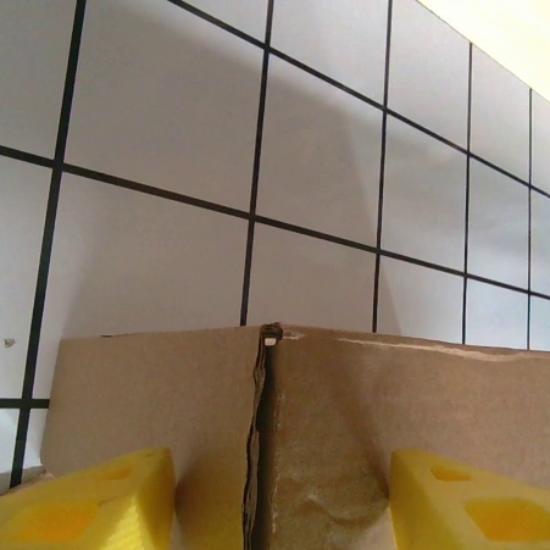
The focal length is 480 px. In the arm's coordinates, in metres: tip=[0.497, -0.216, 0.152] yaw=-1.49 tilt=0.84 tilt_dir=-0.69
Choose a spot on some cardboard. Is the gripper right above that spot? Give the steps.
Cardboard: at (264, 415)
Going straight down, the gripper lands at: (279, 471)
Gap right in the image ≈ -0.010 m
Gap up in the image ≈ 0.012 m
Image right, in the arm's axes = (cos(yaw), sin(yaw)) = (cos(-1.49), sin(-1.49)) = (0.081, -0.997)
Image up, in the arm's axes = (-sin(yaw), cos(yaw)) = (0.997, 0.081)
Move = gap right × image right + gap up × image up = -0.010 × (0.081, -0.997) + 0.012 × (0.997, 0.081) = (0.011, 0.011) m
New position = tip + move = (0.497, -0.216) + (0.011, 0.011) = (0.508, -0.205) m
Distance to move = √(0.011² + 0.011²) = 0.016 m
Lined up (within 0.02 m)? 0.016 < 0.02, so yes
